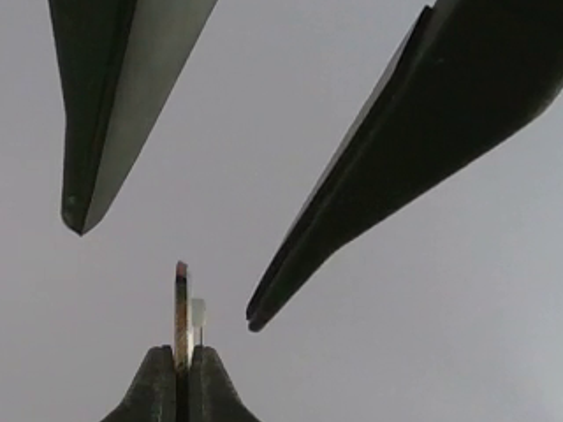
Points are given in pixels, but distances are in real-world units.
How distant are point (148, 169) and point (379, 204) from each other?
1.984 ft

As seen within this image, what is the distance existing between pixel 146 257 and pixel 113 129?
626 mm

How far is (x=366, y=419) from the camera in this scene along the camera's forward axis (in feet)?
3.03

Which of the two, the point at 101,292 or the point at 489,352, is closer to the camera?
the point at 101,292

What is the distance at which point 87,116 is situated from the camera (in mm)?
134

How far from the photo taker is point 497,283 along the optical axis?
0.89 m

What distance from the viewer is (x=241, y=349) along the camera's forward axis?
32.62 inches

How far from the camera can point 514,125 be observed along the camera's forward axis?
0.12 metres

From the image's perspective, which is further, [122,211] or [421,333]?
[421,333]

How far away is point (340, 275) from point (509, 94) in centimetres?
71.5

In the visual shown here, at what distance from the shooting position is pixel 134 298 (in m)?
0.76

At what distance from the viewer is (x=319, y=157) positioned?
2.495ft

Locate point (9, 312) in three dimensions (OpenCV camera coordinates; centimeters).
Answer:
(-29.9, 11.1, 72.5)

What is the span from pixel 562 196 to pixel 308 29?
374 mm

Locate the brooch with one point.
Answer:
(182, 303)

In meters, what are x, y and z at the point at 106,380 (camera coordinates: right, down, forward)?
(-0.209, 0.203, 0.797)

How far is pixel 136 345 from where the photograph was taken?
0.79 m

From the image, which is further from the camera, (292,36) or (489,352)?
(489,352)
